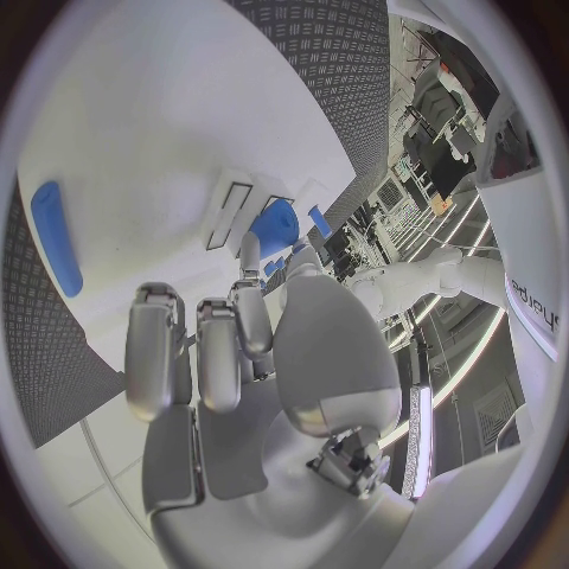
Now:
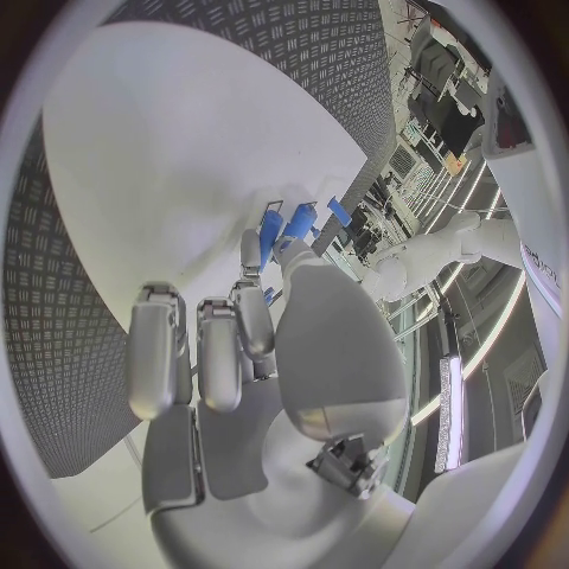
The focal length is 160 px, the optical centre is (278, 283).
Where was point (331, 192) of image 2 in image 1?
[314, 199]
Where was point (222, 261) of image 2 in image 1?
[185, 241]
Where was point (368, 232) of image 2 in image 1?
[348, 256]
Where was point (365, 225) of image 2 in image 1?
[347, 249]
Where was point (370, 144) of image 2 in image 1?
[361, 162]
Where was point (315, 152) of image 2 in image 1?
[302, 147]
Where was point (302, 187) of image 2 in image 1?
[284, 183]
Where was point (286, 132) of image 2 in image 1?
[271, 111]
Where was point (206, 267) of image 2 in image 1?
[166, 243]
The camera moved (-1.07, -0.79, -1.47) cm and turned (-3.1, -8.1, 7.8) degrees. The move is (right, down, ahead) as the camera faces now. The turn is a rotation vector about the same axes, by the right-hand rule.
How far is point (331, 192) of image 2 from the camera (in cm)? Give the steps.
Match in image 1: (314, 199)
Lens distortion: too large to triangulate
Depth by eye ~ 22.3 cm
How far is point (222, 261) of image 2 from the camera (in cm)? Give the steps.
Match in image 1: (185, 241)
Lens distortion: too large to triangulate
Depth by eye ~ 13.5 cm
